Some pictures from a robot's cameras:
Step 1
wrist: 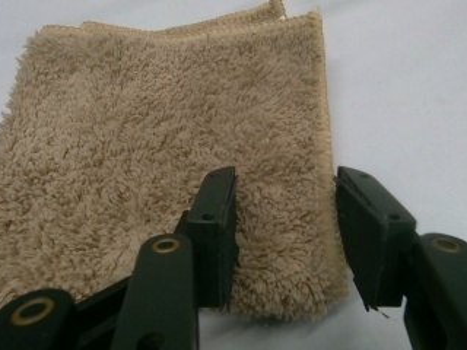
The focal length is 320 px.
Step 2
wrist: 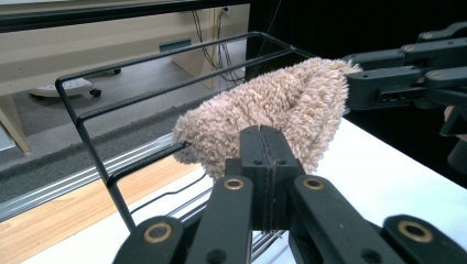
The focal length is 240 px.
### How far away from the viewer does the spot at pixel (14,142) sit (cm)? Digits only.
115

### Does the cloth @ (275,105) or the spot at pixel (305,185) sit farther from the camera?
cloth @ (275,105)

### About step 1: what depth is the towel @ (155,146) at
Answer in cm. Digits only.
14

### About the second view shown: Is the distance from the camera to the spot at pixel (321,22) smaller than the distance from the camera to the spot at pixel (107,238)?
no

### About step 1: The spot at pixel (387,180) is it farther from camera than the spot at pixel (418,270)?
yes

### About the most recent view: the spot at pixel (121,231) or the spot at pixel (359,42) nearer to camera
spot at pixel (121,231)

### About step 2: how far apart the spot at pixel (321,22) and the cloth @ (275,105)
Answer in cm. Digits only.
142

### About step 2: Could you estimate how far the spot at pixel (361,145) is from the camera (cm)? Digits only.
54

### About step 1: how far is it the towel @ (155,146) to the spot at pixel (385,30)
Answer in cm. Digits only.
14

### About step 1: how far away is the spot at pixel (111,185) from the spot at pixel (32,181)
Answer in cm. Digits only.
3

